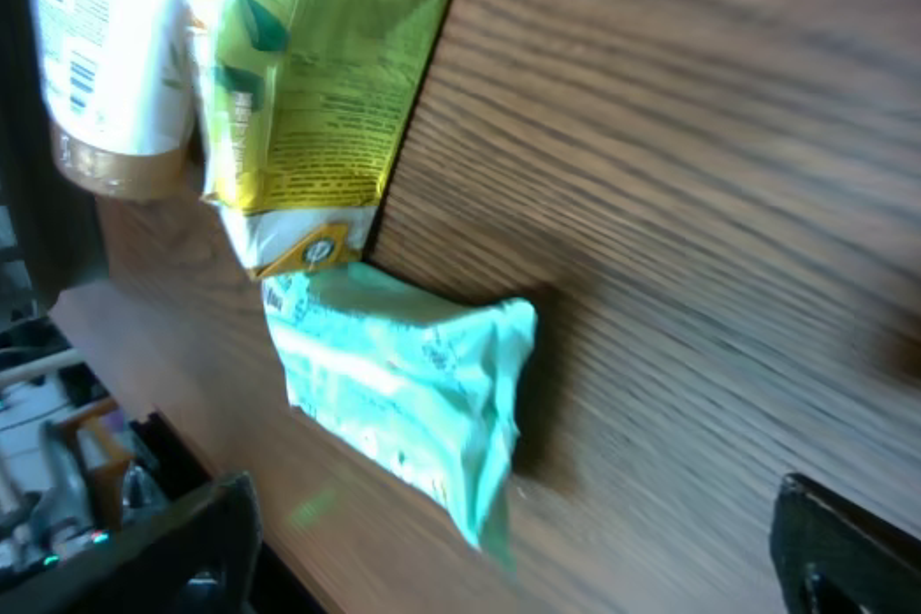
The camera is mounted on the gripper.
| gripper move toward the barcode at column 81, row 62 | 14 centimetres left / 6 centimetres up / 13 centimetres forward. |
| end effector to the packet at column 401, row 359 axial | 6 centimetres. |
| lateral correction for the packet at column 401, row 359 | 3 centimetres left. |
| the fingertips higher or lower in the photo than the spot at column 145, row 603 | Higher. |
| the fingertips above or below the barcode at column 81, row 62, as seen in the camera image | Below. |
